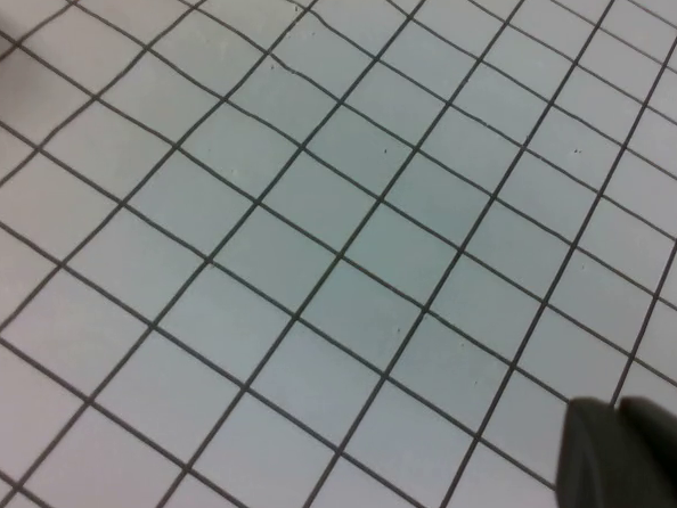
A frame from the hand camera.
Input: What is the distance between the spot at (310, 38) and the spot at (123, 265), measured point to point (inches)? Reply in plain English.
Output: Straight-line distance, the spot at (310, 38) to the spot at (123, 265): 6.9 inches.
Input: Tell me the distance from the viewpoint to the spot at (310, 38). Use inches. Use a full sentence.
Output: From where the picture was taken, the spot at (310, 38) is about 15.8 inches away.
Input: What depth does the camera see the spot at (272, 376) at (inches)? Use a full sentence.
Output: The camera is separated from the spot at (272, 376) by 12.2 inches.
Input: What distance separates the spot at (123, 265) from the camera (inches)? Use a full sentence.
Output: Measured from the camera, the spot at (123, 265) is 12.6 inches away.
